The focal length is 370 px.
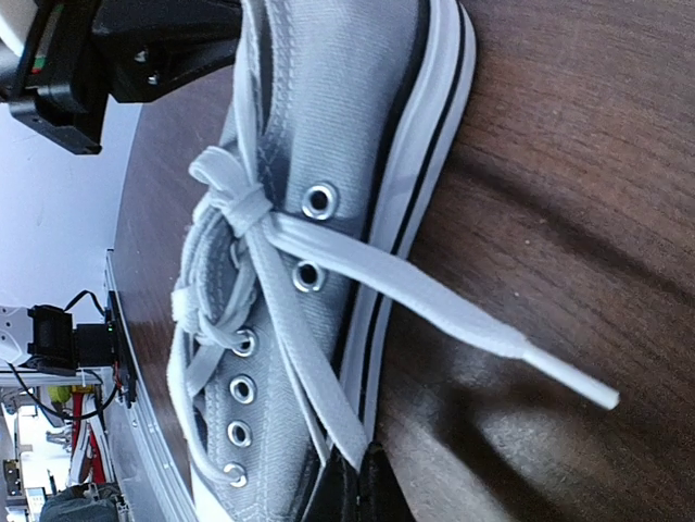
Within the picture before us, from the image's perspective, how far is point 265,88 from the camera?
0.263ft

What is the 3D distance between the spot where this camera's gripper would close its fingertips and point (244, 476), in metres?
0.041

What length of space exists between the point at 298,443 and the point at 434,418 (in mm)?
42

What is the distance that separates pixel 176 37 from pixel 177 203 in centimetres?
19.4

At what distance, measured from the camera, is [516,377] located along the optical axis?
8.7 centimetres

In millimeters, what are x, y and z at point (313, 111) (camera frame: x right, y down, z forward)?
(-9, -33, 78)

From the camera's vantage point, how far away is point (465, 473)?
0.310 ft

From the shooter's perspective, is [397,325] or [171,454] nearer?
[397,325]

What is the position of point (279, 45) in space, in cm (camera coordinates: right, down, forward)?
(-1.7, -5.0, 7.5)

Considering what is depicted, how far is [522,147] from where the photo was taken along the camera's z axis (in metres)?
0.089

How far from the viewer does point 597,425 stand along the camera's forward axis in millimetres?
70

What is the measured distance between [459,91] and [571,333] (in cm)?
7.0

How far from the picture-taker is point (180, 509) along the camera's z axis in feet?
0.938

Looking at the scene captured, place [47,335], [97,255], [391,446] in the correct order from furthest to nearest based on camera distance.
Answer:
[97,255]
[47,335]
[391,446]

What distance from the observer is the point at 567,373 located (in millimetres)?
78

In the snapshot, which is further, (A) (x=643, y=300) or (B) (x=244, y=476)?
(B) (x=244, y=476)

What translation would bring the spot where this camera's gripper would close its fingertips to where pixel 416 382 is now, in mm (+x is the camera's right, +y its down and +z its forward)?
(18, -16, 18)

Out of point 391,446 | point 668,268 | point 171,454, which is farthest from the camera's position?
point 171,454

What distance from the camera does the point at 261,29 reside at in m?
0.075

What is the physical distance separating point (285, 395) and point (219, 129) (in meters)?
0.194

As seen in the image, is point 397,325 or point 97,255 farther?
point 97,255

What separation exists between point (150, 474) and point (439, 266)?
46.6 cm

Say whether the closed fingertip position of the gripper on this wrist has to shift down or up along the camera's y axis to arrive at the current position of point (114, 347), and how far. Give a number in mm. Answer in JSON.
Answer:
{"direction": "down", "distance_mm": 68}

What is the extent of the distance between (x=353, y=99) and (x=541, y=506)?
116 millimetres

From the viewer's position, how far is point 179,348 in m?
0.096

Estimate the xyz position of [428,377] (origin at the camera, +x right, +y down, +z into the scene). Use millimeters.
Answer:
(23, 36, 107)

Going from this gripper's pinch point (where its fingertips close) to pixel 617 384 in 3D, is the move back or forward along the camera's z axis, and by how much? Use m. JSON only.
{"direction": "back", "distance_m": 0.024}
